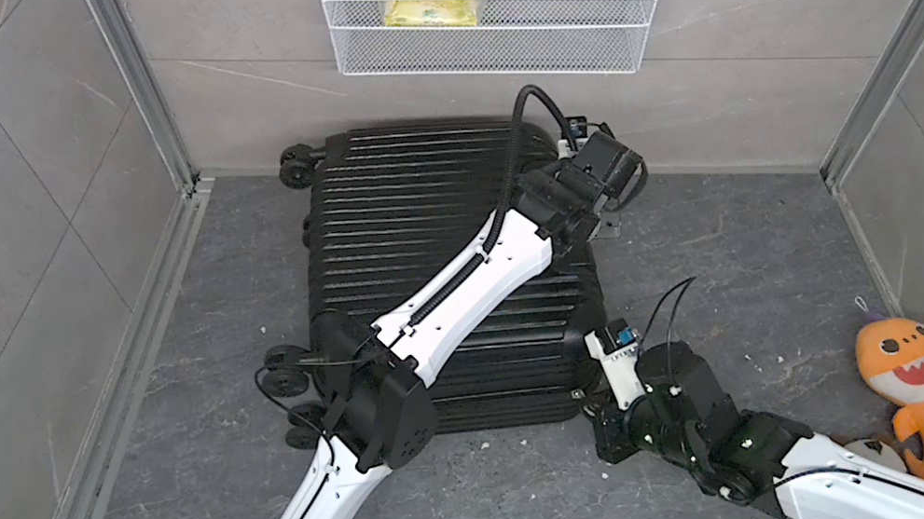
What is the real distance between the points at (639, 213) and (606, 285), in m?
0.16
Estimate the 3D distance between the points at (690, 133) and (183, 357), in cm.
91.3
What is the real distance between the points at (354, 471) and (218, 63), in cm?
75.0
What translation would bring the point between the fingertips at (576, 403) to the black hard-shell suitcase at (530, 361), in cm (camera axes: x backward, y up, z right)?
5.6, 6.3, -6.2
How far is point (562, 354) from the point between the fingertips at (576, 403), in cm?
9.2
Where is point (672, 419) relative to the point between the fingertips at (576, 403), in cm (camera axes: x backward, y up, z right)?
18.4, 3.1, 6.5
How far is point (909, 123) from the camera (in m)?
1.08
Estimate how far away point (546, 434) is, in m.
0.92
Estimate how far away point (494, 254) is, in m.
0.62
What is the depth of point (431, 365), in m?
0.58
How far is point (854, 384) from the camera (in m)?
0.96
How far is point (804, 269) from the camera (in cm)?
110.3
